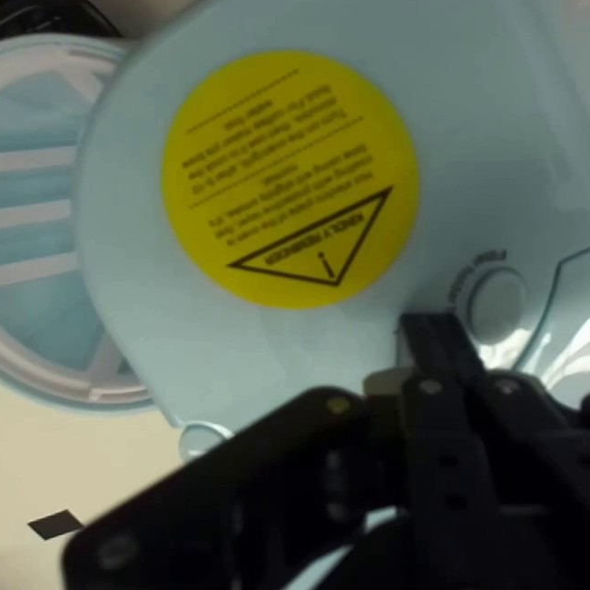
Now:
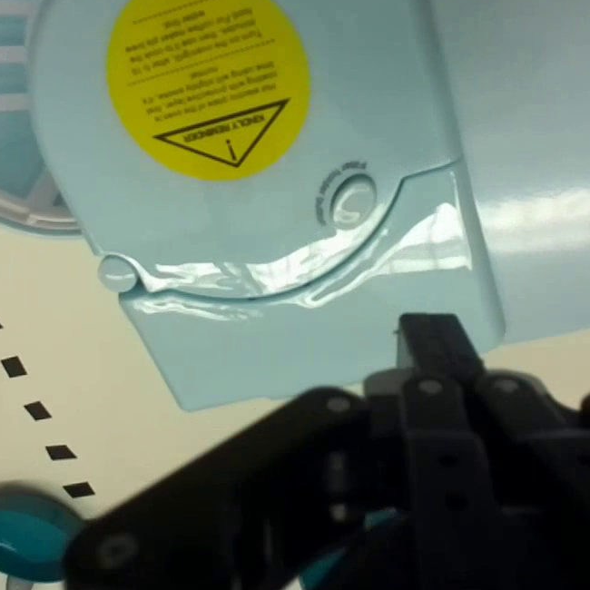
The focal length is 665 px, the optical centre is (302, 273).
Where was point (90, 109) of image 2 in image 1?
[148, 245]
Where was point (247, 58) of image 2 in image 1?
[332, 146]
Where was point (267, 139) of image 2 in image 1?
[370, 243]
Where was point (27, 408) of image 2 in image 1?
out of view
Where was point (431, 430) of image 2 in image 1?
on the gripper
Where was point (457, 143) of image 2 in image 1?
out of view
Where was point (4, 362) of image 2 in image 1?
hidden
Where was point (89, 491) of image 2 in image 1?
out of view
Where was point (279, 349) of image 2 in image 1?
hidden
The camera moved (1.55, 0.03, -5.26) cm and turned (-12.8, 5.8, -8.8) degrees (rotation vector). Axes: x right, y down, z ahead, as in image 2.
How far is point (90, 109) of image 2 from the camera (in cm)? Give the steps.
In image 1: (148, 245)
Lens distortion: small
With the camera's turn undone = (148, 245) rotated by (12.8, -5.8, 8.8) degrees = (86, 59)
Shift in y = 59 - 109 = -50 px
Pixels from centre = 59 - 273 = -214 px
Depth = (focal length · move down - pixels from centre · move ahead) / shift = (665 · 0.03 - (-214) · (-5.26)) / (-50) = (19.95 - 1125.64) / (-50) = -1105.69 / (-50) = 22.1 cm
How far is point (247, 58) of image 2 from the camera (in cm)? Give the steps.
In image 1: (332, 146)
Lens distortion: small
With the camera's turn undone = (332, 146) rotated by (12.8, -5.8, 8.8) degrees = (297, -16)
Shift in y = -16 - 58 = -74 px
Pixels from centre = -16 - 273 = -289 px
Depth = (focal length · move down - pixels from centre · move ahead) / shift = (665 · 0.03 - (-289) · (-5.26)) / (-74) = (19.95 - 1520.14) / (-74) = -1500.19 / (-74) = 20.3 cm
